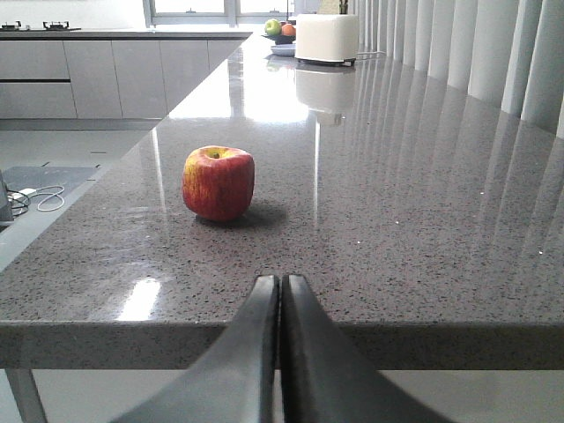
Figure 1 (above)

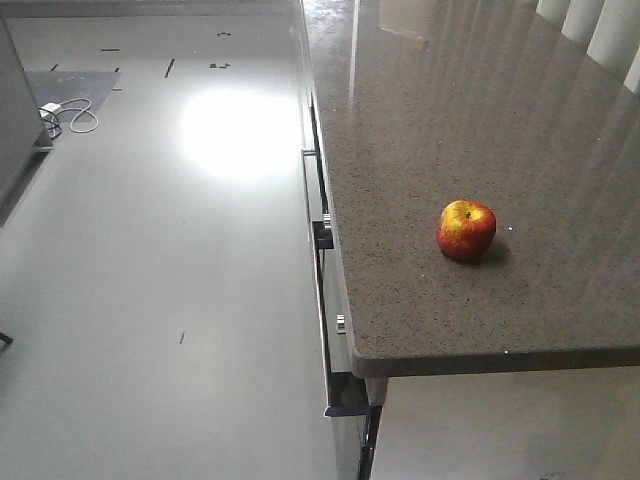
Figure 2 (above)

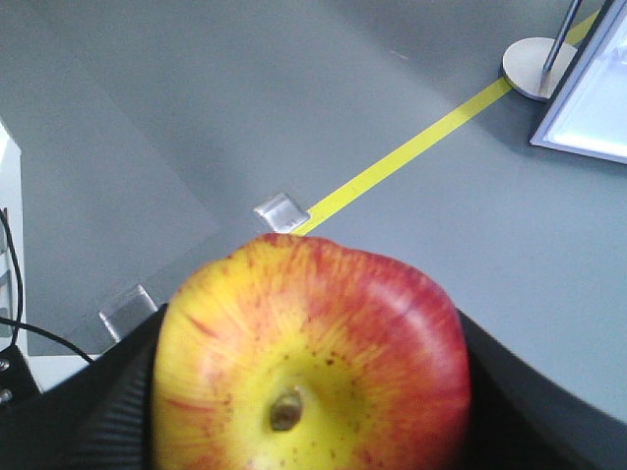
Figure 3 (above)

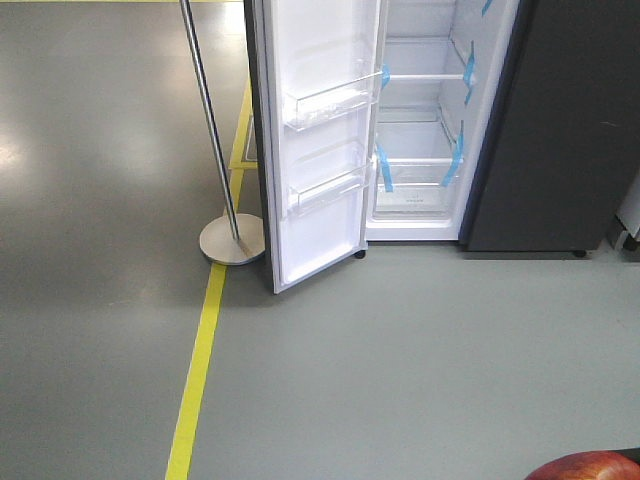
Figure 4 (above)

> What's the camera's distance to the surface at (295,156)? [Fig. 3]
54.6 inches
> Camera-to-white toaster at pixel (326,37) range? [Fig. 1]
59.1 inches
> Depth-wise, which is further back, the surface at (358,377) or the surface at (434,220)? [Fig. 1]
the surface at (434,220)
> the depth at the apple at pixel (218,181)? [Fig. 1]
15.5 inches
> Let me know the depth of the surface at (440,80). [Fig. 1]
48.6 inches
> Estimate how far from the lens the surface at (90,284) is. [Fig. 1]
13.0 inches
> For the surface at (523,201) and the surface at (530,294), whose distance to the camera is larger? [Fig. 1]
the surface at (523,201)
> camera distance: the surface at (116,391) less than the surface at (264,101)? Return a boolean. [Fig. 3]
true
